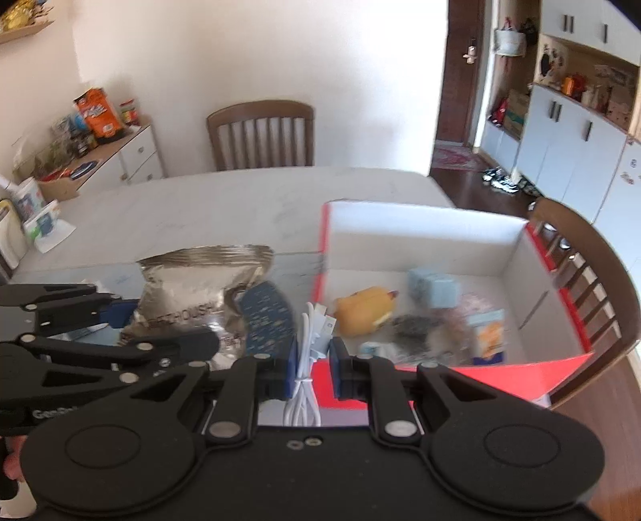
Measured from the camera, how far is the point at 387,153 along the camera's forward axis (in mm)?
1273

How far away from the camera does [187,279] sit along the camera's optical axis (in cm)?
16.4

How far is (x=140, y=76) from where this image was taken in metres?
0.915

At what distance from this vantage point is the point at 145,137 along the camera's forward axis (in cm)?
105.1

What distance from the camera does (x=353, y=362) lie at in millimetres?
102

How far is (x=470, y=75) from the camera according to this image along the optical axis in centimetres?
216.6

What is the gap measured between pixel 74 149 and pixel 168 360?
4.216ft

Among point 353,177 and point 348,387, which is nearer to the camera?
point 348,387

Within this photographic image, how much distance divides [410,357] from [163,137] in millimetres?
1368

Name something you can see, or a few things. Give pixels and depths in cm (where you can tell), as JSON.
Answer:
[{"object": "light-blue cube", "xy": [433, 287], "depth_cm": 31.7}, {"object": "snack bag", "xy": [200, 289], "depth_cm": 16.3}, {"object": "yellow toy", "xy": [367, 308], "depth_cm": 31.7}, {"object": "white marble table", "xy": [200, 209], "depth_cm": 55.3}, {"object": "coiled white cable", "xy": [306, 341]}]

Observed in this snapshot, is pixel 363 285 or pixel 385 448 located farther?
pixel 363 285

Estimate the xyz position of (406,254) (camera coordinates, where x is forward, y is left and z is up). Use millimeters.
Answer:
(395, -126, 28)

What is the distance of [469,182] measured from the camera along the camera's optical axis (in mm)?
2166

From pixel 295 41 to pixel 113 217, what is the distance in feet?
3.056

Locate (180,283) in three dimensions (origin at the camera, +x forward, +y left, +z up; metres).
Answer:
(0.162, 0.077, -0.005)

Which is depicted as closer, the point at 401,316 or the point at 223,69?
the point at 401,316

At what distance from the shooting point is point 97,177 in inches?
30.20

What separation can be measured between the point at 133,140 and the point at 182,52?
0.419 m
